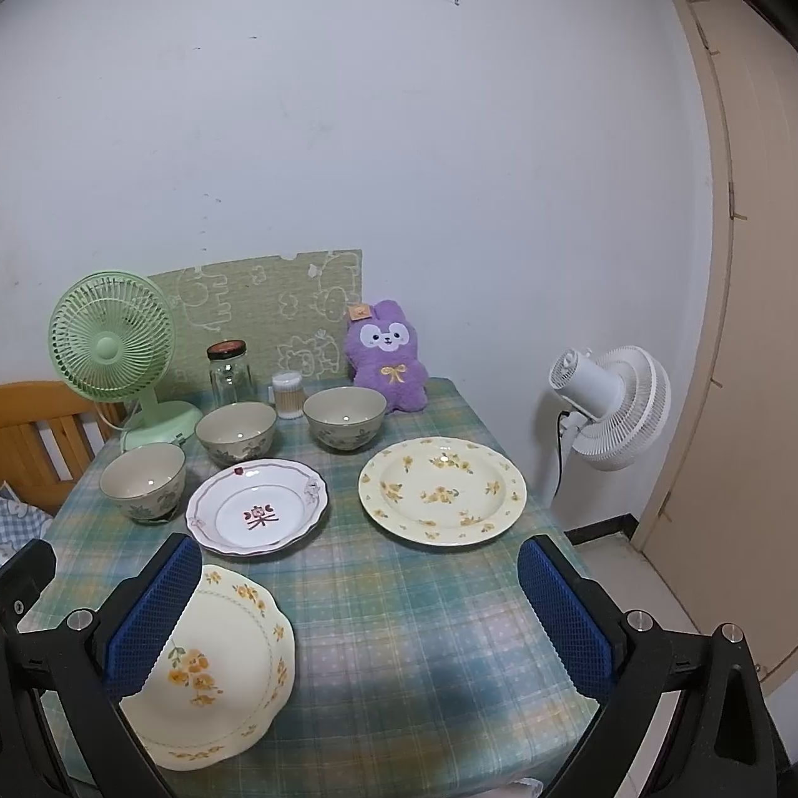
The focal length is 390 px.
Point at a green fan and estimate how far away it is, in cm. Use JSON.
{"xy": [110, 325], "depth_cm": 46.0}
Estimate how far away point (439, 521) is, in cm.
43.6
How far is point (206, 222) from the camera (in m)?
0.61
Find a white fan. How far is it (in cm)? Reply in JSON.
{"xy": [616, 393], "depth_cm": 66.6}
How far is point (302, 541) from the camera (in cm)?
42.5
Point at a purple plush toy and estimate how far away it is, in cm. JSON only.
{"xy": [380, 344], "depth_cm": 66.9}
